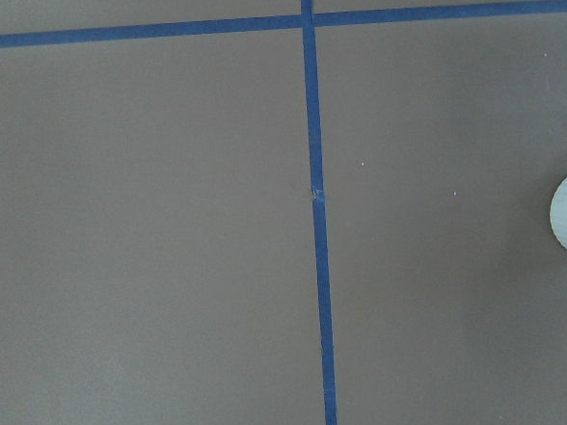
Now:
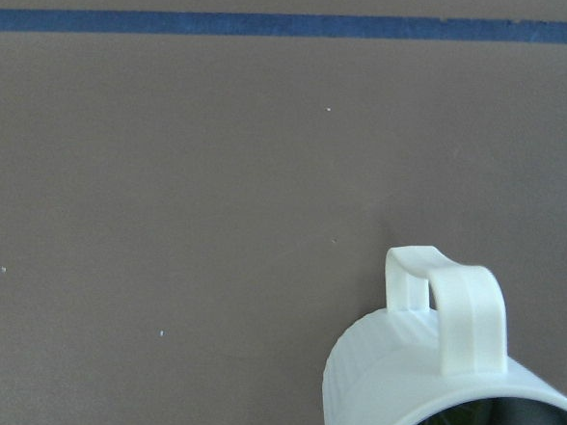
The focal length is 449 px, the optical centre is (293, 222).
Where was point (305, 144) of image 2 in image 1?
[532, 75]
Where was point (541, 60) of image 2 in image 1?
out of view
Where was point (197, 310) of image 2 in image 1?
[475, 178]
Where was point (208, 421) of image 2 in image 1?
[484, 242]
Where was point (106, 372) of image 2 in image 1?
[424, 219]
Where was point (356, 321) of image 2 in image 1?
[565, 176]
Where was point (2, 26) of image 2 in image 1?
[356, 22]
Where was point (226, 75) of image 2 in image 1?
[486, 40]
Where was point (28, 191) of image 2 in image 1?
[375, 117]
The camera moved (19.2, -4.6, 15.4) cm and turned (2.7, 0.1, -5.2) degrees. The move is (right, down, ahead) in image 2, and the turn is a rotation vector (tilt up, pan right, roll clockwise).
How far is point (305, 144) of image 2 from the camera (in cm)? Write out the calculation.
Match in image 1: (532, 75)
Lens distortion: small
Corrected for the turn = (532, 75) rotated by (-2.7, -0.1, 5.2) degrees = (539, 120)
Parallax in x = 539 - 305 = 234 px
Pixels from centre = 539 - 293 = 246 px
Depth = (focal length * move right - pixels from centre * move ahead) / parallax = (449 * 19.2 - 246 * 15.4) / 234 = (8620.8 - 3788.4) / 234 = 4832.4 / 234 = 20.7 cm
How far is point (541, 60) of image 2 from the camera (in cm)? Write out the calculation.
Match in image 1: out of view, so can't triangulate
Depth by eye ~ 20.1 cm
